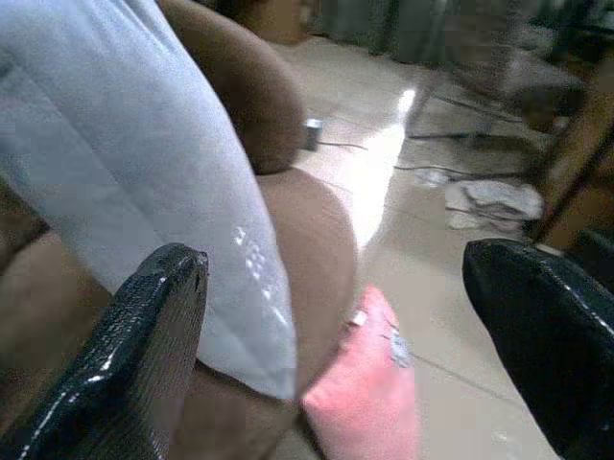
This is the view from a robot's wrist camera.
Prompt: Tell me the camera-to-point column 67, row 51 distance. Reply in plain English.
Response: Point column 67, row 51 lies at roughly 7.6 inches from the camera.

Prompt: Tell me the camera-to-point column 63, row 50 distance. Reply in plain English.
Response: Point column 63, row 50 lies at roughly 7.5 inches from the camera.

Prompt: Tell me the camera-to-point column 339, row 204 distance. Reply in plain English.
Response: Point column 339, row 204 lies at roughly 31.5 inches from the camera.

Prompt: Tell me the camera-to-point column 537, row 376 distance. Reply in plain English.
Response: Point column 537, row 376 lies at roughly 3.0 inches from the camera.

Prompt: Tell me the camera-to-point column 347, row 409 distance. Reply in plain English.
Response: Point column 347, row 409 lies at roughly 20.7 inches from the camera.

